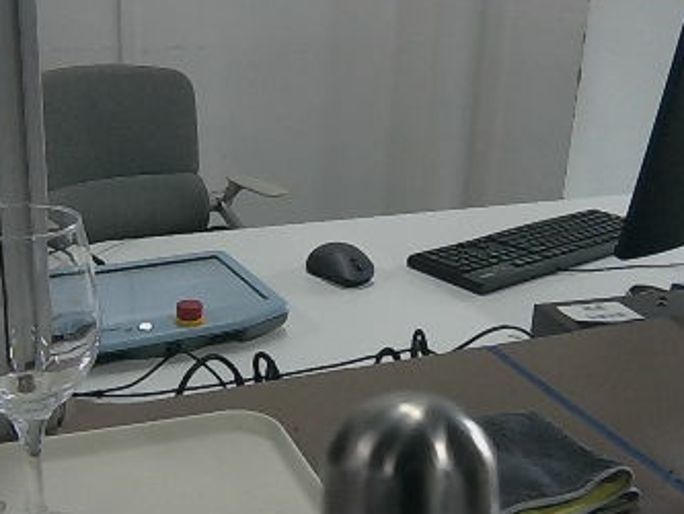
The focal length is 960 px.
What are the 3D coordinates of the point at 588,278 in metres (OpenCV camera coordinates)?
(0.338, 0.030, 1.309)

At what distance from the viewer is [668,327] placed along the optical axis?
902 millimetres

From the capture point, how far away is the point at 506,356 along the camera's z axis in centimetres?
82.0

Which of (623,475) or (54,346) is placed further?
(623,475)

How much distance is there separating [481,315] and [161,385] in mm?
415

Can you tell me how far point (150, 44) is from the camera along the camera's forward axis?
236.1cm

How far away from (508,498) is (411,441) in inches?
19.58

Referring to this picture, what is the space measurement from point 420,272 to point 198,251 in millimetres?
301

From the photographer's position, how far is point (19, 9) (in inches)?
21.88

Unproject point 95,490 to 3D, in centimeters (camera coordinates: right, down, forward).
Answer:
(-15.4, 14.5, 59.2)

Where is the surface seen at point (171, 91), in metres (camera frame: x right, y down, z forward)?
(-0.392, -0.380, 2.207)

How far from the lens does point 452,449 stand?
107mm

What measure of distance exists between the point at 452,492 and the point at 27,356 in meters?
0.398

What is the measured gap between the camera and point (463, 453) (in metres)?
0.108

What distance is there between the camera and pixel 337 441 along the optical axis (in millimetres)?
113

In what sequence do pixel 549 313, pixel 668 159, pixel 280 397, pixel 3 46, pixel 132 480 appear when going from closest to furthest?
pixel 3 46 → pixel 132 480 → pixel 280 397 → pixel 668 159 → pixel 549 313

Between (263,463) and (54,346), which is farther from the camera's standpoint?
(263,463)

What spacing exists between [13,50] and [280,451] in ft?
1.003

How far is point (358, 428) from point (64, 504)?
511 mm

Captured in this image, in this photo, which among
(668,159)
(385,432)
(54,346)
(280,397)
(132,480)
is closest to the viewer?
(385,432)

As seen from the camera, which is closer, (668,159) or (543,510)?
(543,510)

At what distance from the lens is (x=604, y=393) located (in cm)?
76.0

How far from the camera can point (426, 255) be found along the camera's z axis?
4.327ft
